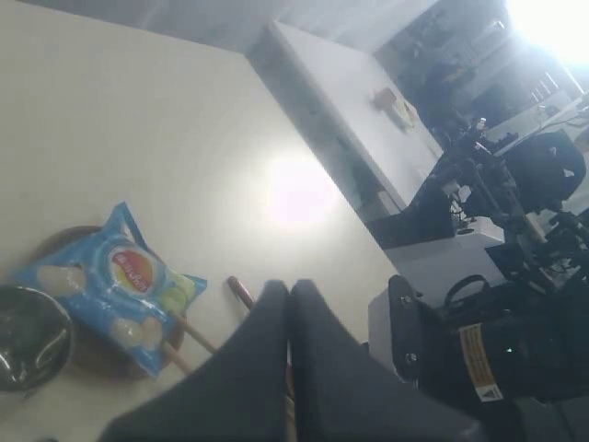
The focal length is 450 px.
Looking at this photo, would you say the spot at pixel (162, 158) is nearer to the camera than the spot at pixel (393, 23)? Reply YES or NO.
YES
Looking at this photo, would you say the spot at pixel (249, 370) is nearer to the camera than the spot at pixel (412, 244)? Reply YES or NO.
YES
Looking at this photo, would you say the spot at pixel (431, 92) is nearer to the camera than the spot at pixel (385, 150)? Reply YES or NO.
NO
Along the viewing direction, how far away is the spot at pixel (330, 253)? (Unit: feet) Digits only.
2.7
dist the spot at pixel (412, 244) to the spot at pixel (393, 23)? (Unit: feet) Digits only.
3.9
